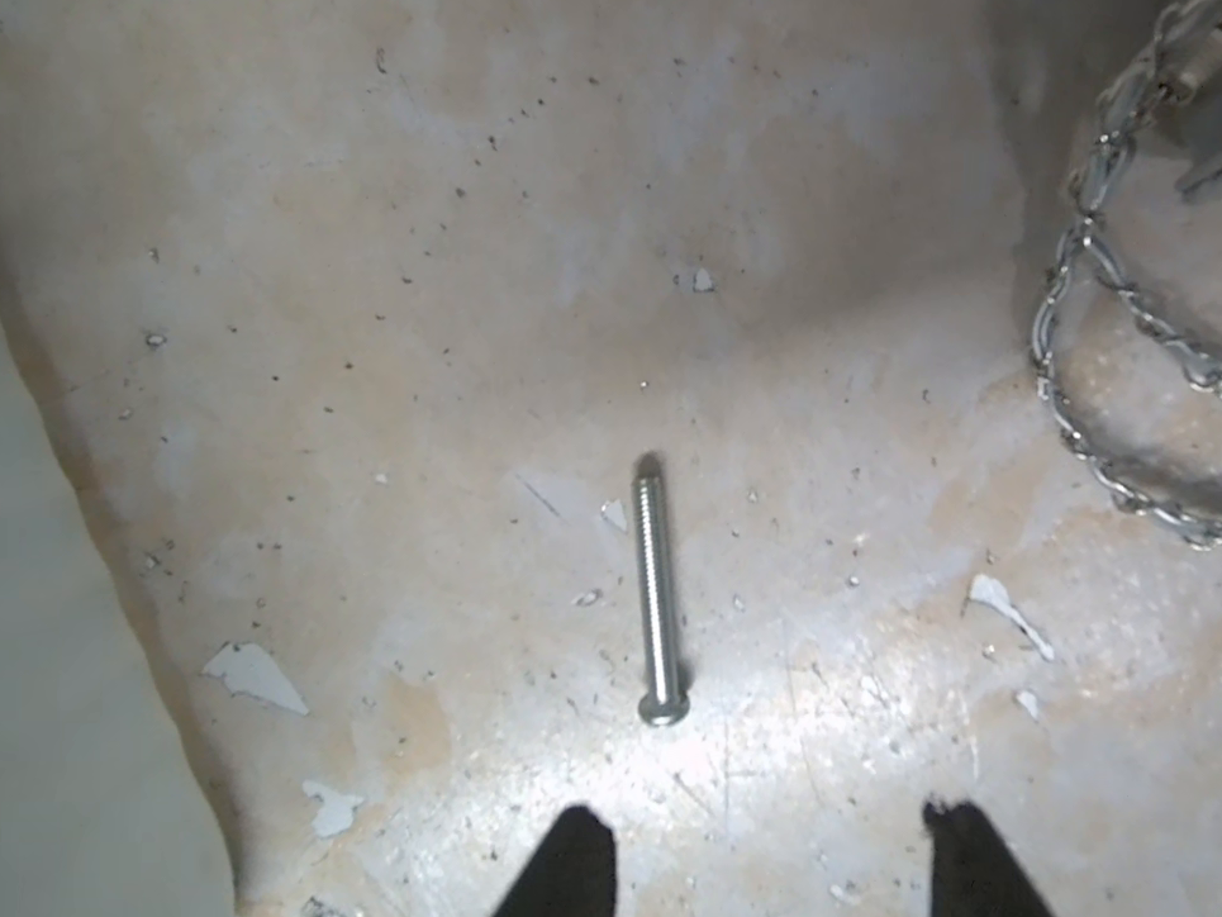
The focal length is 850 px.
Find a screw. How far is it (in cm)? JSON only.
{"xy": [670, 699], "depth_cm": 15.8}
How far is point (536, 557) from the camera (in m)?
0.158
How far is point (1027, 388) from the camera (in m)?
0.149
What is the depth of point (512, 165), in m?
0.147
